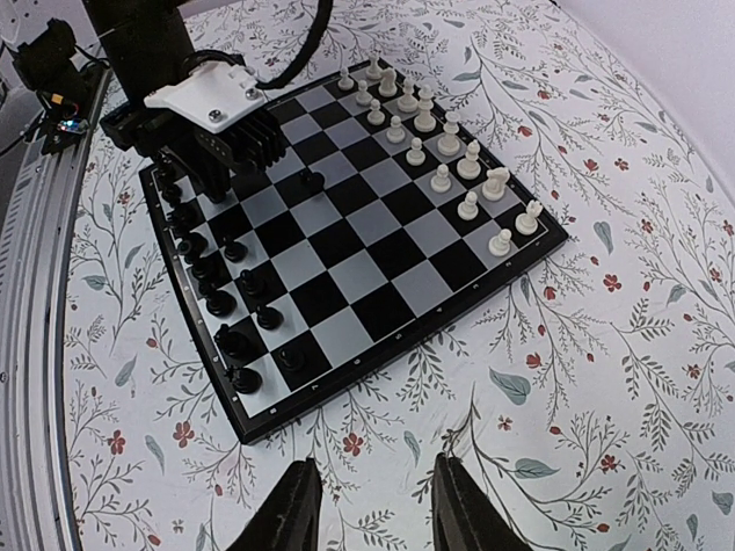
When the spot at pixel (304, 319) and the spot at pixel (204, 23) are compared by camera distance, the farther is the spot at pixel (204, 23).
From the look of it, the spot at pixel (278, 347) is 25.8 centimeters from the camera.
Measured from the camera, the spot at pixel (195, 417) is 25.4 centimeters away.
Seen from the camera, the spot at pixel (117, 497) lies at a depth of 22.6 centimeters.
Relative to the camera, the spot at pixel (295, 456) sits at a depth of 24.1 centimeters.
